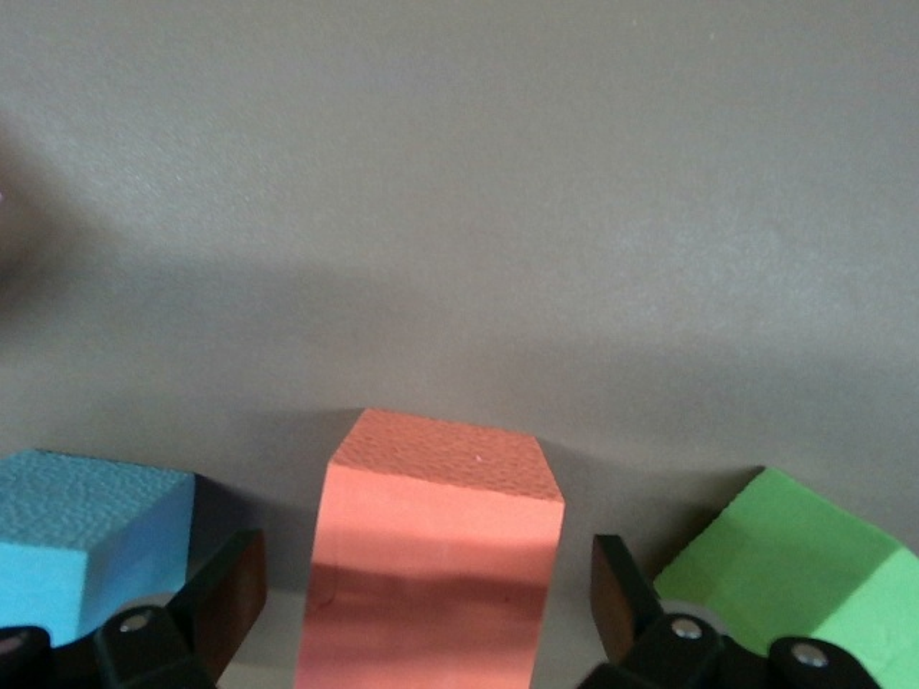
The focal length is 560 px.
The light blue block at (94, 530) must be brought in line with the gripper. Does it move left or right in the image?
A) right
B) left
A) right
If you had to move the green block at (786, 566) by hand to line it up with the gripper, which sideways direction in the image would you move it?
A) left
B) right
A) left
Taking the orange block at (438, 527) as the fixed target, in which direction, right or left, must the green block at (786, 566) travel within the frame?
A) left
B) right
A) left
